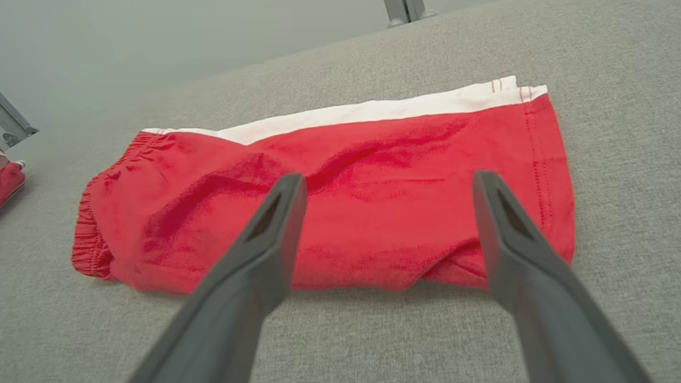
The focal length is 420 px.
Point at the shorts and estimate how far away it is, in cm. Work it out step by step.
Pixel: (374, 144)
Edges: (73, 244), (570, 171)
Size in pixels = √((570 - 73)² + (244 - 171)²) = 502 px
Physical size ≈ 31.8 cm
Depth = focal length · physical size / size in pixels = 420 · 31.8 / 502 = 26.6 cm
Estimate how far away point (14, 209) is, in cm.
41.0
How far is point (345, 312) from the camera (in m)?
0.221
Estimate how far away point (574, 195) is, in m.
0.230
